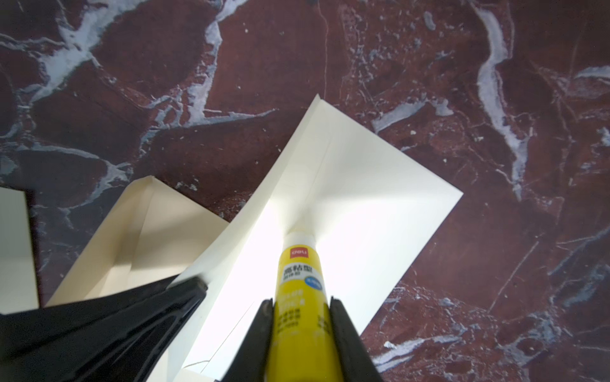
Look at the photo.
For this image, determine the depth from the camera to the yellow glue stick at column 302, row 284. That's 94 millimeters.
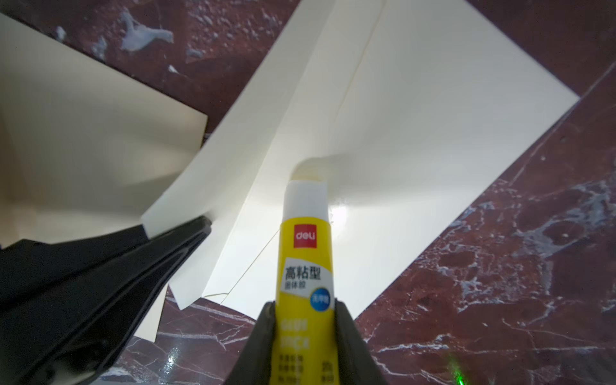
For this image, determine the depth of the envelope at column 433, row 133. That's 107 millimeters.
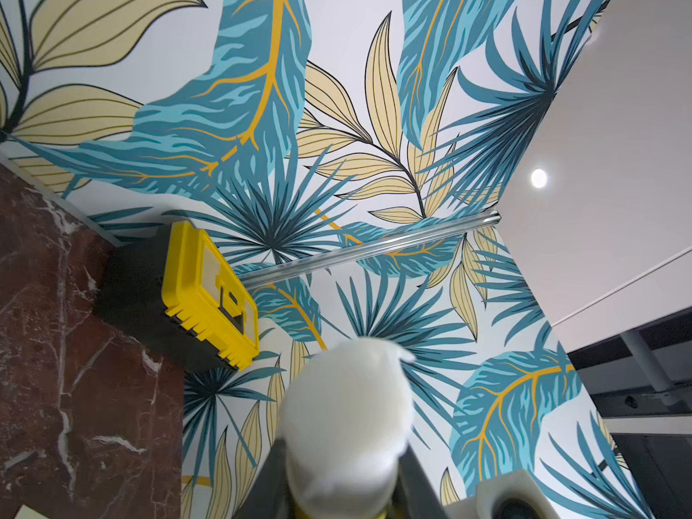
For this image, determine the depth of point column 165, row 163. That's 516 millimeters.
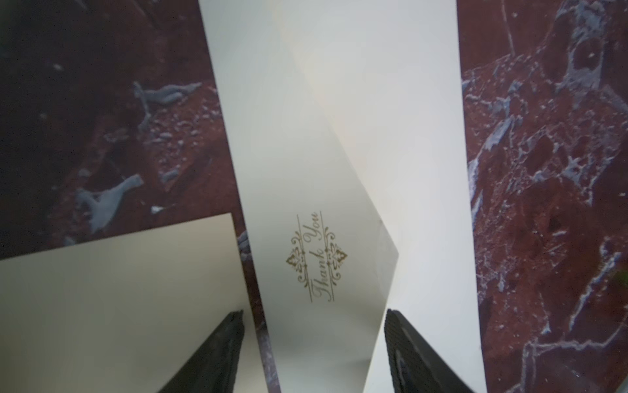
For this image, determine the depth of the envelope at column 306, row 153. That's 97 millimeters.
